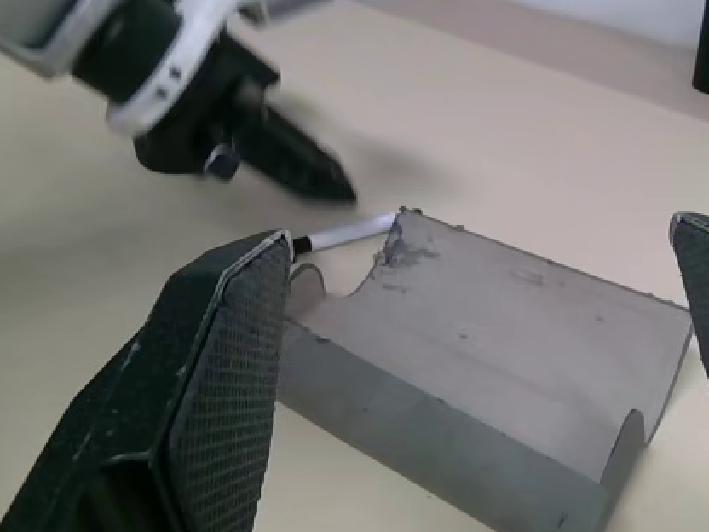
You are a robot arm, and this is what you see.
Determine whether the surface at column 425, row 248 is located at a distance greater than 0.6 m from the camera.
nope
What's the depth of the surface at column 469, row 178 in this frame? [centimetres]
Estimated at 43.8 cm.
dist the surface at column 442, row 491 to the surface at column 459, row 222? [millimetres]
Somewhere around 189 mm.
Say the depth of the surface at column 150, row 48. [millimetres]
Close to 286 mm.
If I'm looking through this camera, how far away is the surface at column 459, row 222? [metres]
Estimated at 0.392 m.
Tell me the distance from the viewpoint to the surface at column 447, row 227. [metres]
Somewhere near 0.326 m.
